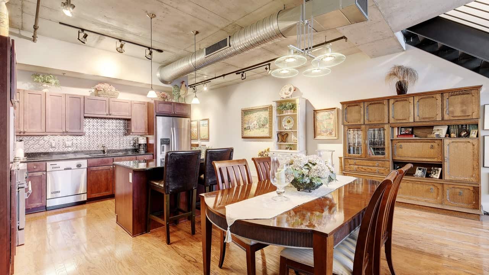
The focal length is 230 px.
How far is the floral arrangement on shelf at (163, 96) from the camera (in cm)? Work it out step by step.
Opposite edges: (156, 95), (171, 97)
Real span ≈ 36.8 cm
Apparent span = sqrt((171 - 156)^2 + (97 - 95)^2) = 15 px
Distance from the camera = focal length * real span / apparent span = 230 * 36.8 / 15 = 564.3 cm
